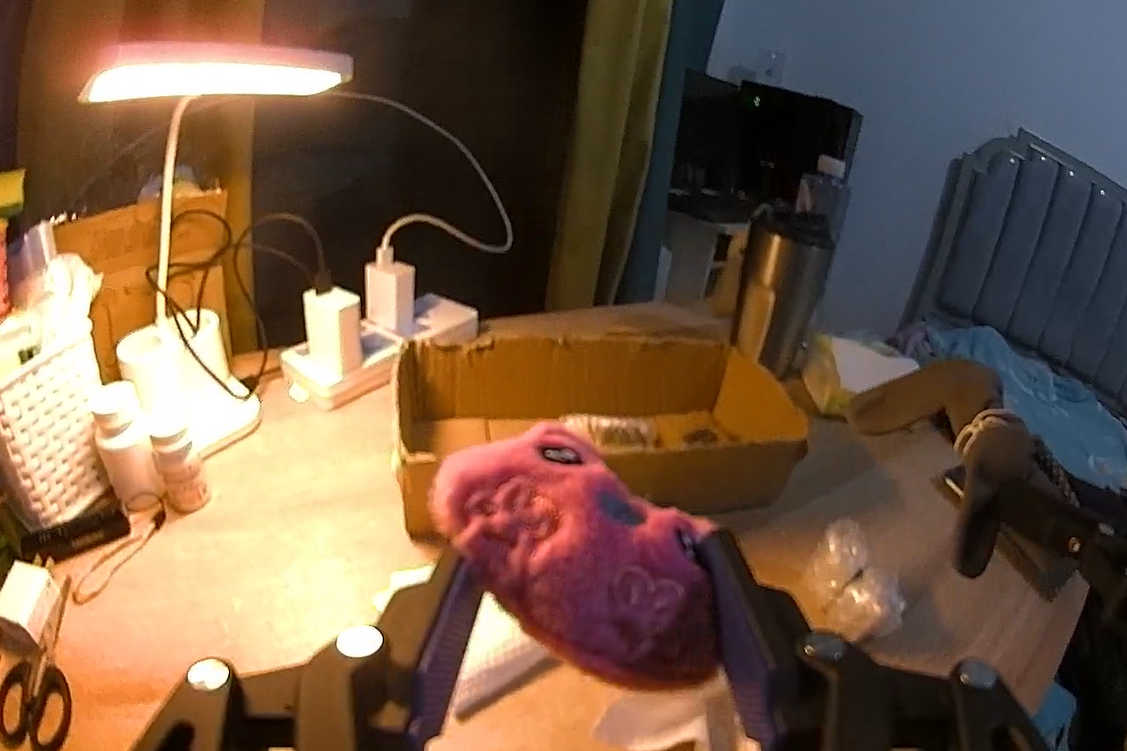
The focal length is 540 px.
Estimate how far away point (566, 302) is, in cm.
106.8
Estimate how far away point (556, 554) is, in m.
0.101
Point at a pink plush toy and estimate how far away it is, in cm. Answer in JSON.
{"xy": [584, 553], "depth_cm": 10.2}
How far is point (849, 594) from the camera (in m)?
0.252
